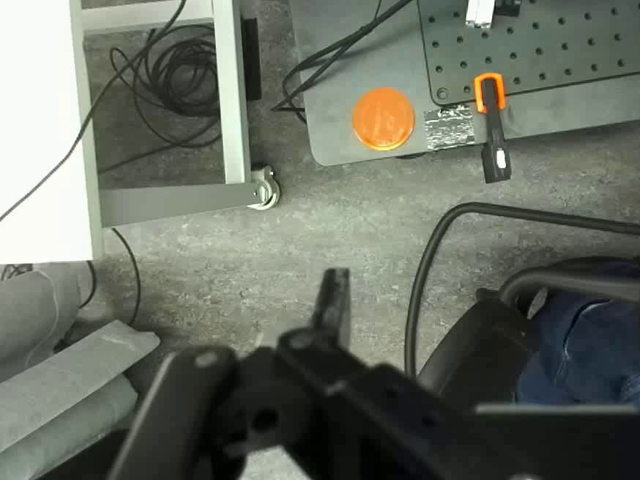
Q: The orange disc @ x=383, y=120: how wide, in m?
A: 0.071 m
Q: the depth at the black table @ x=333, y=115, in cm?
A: 62.8 cm
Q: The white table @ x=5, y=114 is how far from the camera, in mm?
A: 638 mm
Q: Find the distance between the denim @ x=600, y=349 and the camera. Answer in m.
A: 0.709 m
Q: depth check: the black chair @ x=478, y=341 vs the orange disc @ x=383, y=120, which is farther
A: the orange disc
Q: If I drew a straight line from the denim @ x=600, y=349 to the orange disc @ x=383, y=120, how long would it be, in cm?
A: 41.4 cm
